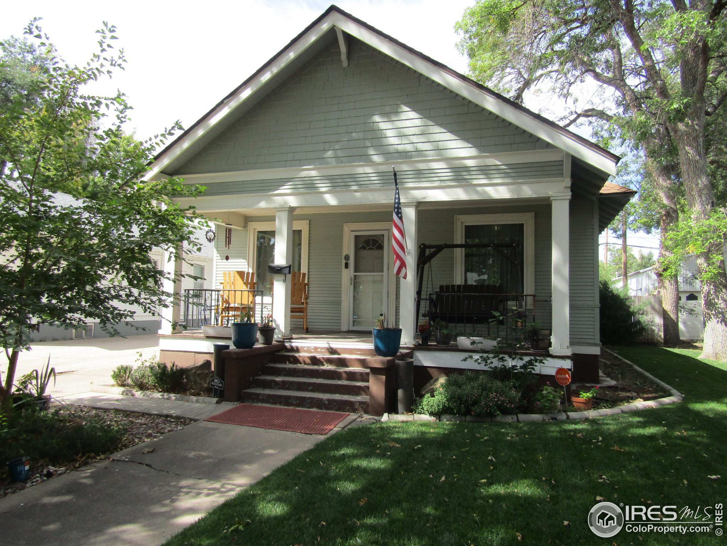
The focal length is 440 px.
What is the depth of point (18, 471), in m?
3.717
